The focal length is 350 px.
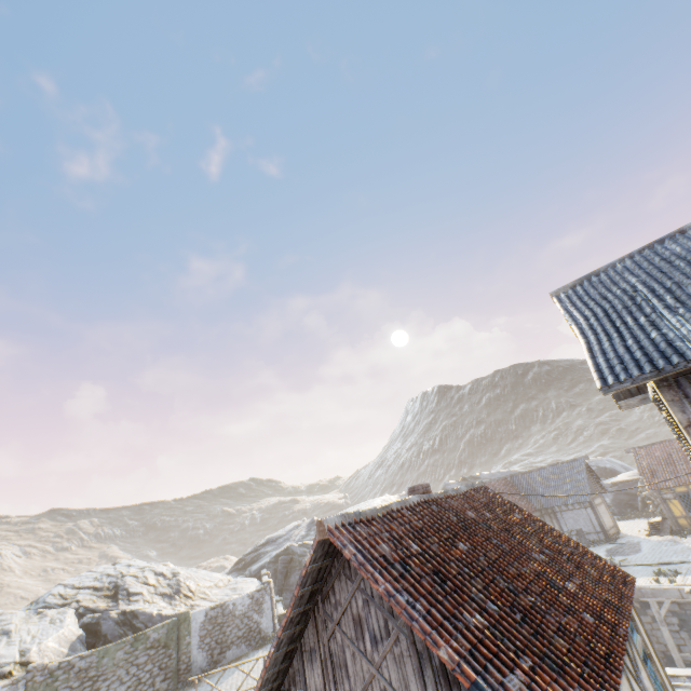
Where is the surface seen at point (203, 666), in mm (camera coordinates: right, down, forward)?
(-7878, 17824, 19172)

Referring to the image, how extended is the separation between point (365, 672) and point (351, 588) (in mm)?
1204

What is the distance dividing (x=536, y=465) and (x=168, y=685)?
74619 millimetres

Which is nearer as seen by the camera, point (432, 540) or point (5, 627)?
point (432, 540)

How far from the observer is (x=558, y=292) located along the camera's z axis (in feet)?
29.8

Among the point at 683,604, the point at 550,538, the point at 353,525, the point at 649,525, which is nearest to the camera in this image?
the point at 353,525

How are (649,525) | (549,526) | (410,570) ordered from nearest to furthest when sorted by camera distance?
(410,570) → (549,526) → (649,525)

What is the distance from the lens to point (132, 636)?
17656 mm

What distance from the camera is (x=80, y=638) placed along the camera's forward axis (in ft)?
61.8

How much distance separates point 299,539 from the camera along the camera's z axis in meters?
38.2

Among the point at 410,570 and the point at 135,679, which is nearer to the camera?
the point at 410,570

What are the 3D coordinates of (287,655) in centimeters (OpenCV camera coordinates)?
(-114, 613, 682)

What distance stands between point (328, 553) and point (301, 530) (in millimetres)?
38575

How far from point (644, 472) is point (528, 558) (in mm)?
25972

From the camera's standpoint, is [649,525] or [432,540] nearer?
[432,540]

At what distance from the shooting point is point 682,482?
77.7 ft

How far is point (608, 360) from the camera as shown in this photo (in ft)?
21.1

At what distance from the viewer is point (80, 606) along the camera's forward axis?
874 inches

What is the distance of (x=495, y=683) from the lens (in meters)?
4.29

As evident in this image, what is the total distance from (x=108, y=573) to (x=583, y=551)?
33640mm

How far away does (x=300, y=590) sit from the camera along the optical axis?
6375mm

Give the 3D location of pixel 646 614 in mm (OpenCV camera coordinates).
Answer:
(14007, 12548, 16094)

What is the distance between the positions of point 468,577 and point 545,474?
3045 cm
